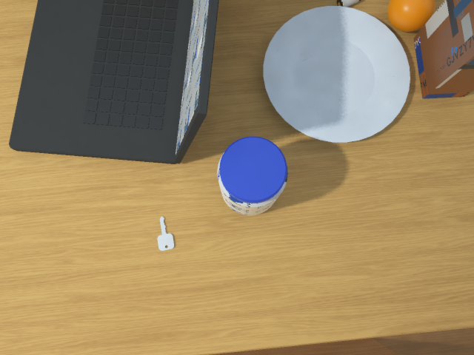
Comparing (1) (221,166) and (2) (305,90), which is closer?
(1) (221,166)

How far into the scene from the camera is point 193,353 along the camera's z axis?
50.7 cm

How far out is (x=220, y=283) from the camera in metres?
0.523

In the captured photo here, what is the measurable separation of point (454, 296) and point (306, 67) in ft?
1.226

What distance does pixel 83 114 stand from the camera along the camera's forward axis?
1.820 feet

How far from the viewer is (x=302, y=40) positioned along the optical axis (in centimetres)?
58.1

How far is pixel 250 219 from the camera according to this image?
1.769 feet

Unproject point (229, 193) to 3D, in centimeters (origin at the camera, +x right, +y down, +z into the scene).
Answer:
(-0.9, 1.7, 43.1)

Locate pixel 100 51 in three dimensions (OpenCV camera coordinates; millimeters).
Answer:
(-199, -184, 572)

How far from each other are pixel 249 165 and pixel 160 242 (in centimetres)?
18.7

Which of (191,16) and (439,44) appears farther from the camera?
(191,16)

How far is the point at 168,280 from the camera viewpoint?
1.718ft

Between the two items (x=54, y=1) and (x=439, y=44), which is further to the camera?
(x=54, y=1)

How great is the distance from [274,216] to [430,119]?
268 mm

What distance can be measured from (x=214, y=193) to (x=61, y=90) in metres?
0.265

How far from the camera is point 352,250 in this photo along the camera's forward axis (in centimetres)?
53.1

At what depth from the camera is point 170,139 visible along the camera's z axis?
548mm
